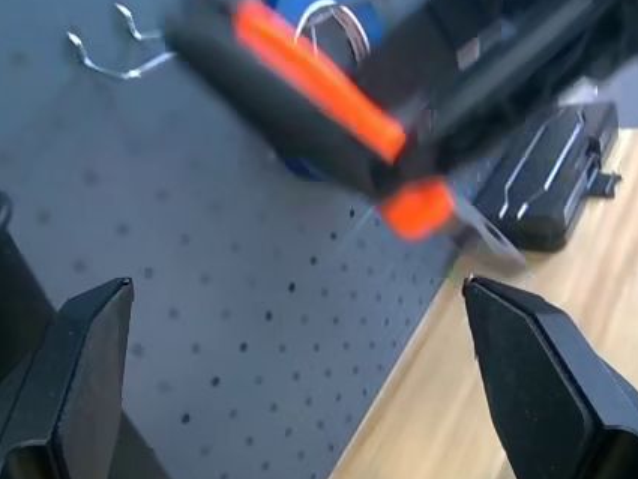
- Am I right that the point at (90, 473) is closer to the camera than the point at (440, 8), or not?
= yep
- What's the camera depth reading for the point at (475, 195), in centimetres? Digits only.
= 57.2
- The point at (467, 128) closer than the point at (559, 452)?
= nope
